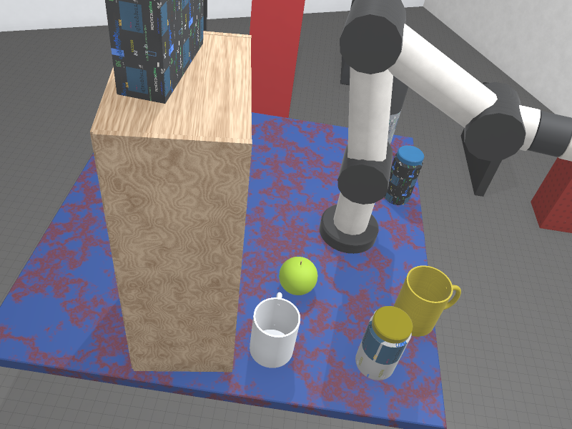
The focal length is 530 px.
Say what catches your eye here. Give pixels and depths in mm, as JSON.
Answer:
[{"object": "jar", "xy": [384, 342], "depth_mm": 878}, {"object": "mug", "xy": [274, 323], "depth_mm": 994}]

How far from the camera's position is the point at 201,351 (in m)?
0.886

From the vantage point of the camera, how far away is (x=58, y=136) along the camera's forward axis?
258.8 cm

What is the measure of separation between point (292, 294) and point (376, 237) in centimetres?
25.5

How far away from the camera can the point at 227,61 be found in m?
0.707

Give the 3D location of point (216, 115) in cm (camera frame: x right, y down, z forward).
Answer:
(-8.2, -11.6, 61.7)

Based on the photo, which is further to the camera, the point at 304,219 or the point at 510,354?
the point at 510,354

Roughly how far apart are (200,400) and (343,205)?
95.1 centimetres

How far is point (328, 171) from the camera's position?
4.510ft

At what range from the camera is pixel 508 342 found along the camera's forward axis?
2022 mm

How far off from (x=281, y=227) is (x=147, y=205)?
0.591 m

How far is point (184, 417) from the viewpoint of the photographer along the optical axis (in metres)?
1.673

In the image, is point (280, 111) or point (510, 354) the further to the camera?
point (280, 111)

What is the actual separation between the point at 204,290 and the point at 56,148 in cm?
205.5

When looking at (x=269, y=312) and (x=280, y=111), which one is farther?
(x=280, y=111)

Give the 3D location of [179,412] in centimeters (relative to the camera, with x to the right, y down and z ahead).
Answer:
(-34.0, 63.3, 168.4)

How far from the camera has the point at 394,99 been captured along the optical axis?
4.210 feet

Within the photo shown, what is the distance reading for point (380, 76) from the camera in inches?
35.66
